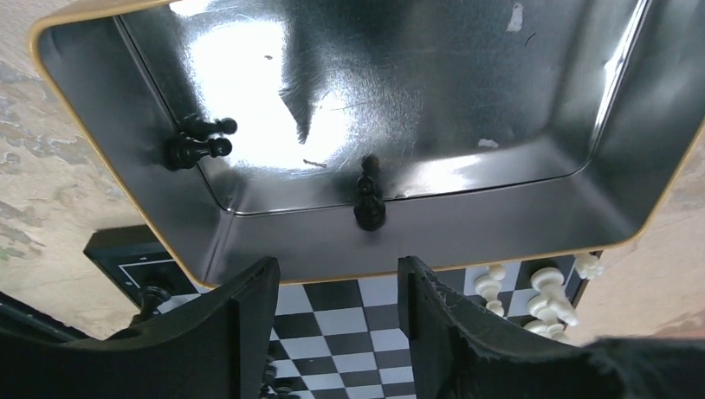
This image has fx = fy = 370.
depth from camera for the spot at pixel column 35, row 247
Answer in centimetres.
The spot at pixel column 35, row 247 sits about 22.1cm away.
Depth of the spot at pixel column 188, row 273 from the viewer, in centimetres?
It's about 15.6cm away.
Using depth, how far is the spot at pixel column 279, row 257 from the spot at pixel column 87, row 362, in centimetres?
Roughly 13.2cm.
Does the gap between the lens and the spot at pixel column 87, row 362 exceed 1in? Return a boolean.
True
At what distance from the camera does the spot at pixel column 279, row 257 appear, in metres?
Looks like 0.176m.
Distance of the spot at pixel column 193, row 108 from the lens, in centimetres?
The camera is 15.9cm from the spot at pixel column 193, row 108.
